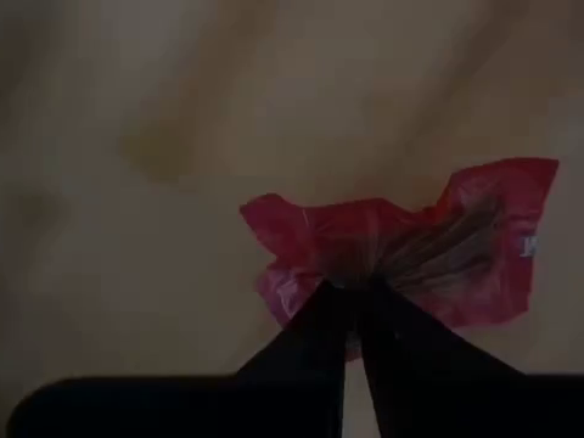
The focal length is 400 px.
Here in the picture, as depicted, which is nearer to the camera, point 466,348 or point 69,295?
point 466,348

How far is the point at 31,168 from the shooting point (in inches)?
6.28

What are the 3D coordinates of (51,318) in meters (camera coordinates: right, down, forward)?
(-0.095, 0.040, 0.162)

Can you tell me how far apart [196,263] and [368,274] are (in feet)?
0.25

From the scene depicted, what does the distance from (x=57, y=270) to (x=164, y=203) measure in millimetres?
51

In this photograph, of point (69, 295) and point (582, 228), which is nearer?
point (582, 228)

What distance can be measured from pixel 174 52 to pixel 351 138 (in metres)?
0.07

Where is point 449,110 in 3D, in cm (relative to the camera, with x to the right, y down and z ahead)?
(5.8, -4.0, 14.0)

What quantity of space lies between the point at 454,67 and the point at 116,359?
171 mm

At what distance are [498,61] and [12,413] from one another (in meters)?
0.23

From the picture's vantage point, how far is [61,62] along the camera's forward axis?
156mm

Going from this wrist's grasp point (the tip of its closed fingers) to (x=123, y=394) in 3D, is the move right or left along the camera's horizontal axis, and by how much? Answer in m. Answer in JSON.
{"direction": "left", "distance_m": 0.032}

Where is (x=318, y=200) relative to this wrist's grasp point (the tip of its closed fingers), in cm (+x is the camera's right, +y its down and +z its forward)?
(-0.7, -2.7, 3.9)

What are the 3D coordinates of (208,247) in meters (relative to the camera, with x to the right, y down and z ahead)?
(-0.031, 0.011, 0.153)

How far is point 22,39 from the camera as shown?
0.516ft

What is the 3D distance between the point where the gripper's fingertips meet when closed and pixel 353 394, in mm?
63

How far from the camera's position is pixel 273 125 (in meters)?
0.15

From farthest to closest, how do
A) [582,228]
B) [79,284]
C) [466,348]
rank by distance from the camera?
[79,284] → [582,228] → [466,348]

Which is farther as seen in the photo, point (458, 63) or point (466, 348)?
point (458, 63)

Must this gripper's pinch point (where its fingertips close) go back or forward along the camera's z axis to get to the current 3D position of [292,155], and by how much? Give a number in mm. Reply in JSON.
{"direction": "forward", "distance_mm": 39}

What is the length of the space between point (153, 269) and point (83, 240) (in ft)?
0.10

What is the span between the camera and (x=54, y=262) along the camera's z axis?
160 millimetres

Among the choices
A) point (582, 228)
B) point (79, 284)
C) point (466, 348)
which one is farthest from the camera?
point (79, 284)

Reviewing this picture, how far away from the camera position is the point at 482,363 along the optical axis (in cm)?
5.8

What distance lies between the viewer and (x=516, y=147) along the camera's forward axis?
13.8cm

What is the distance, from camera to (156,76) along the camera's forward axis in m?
0.15

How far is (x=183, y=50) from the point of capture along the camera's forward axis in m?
0.15
